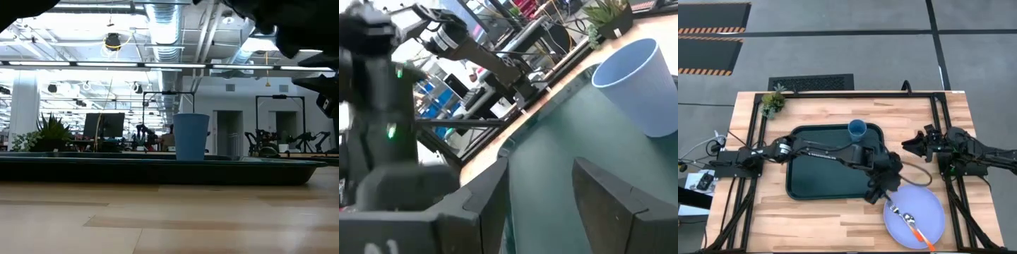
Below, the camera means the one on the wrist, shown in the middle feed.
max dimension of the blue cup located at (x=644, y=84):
12.7 centimetres
